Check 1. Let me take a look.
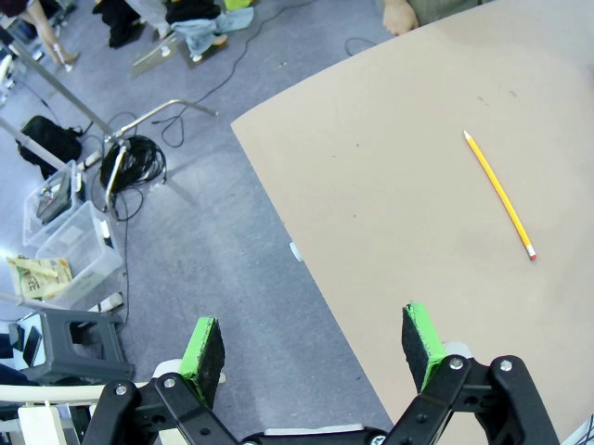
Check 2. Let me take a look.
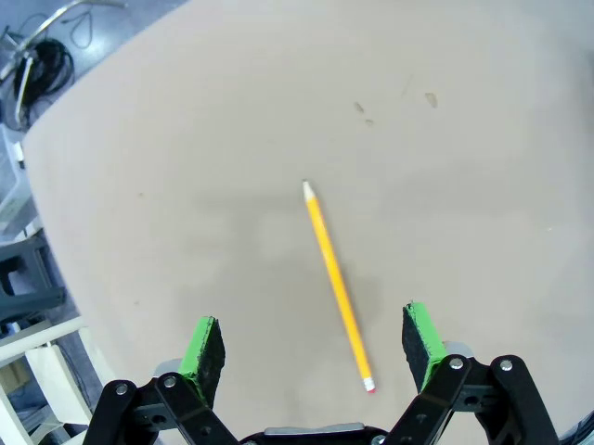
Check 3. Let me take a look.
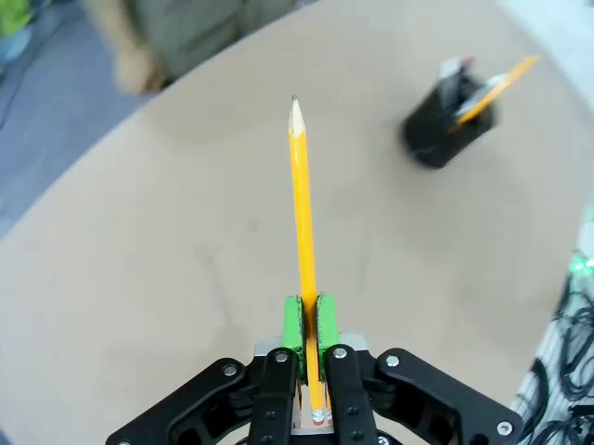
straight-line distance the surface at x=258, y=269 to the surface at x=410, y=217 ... 0.2 metres
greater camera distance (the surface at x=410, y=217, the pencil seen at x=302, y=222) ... the surface at x=410, y=217
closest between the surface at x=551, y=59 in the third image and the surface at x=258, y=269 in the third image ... the surface at x=258, y=269 in the third image
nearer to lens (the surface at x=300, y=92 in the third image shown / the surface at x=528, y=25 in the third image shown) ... the surface at x=300, y=92 in the third image shown
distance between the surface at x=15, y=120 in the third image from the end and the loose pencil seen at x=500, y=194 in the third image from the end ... 4.0 metres
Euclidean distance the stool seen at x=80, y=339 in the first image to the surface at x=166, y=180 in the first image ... 0.9 metres
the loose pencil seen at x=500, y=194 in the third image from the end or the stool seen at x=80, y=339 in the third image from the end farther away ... the stool
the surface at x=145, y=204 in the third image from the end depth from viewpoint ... 1.6 metres
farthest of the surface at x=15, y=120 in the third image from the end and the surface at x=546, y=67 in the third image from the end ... the surface at x=15, y=120 in the third image from the end
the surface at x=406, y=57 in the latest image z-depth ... 0.4 metres
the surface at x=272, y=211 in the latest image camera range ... 0.3 metres
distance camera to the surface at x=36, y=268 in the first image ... 1.4 metres
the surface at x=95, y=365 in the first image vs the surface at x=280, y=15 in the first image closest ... the surface at x=95, y=365 in the first image
